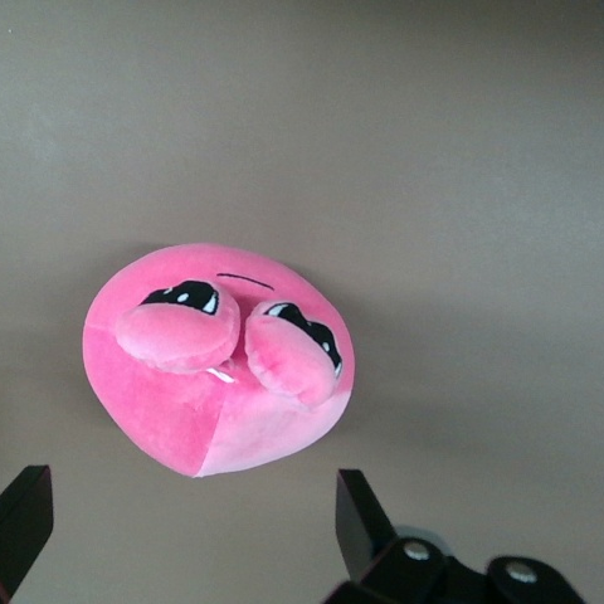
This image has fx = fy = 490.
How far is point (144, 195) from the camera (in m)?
0.38
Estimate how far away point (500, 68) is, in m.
0.36
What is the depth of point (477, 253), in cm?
38.5
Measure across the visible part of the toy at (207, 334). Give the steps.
Real size ≈ 15.3 cm
Opposite edges: (164, 248), (270, 459)
Apparent size = √((270 − 164)² + (459 − 248)²) = 236 px
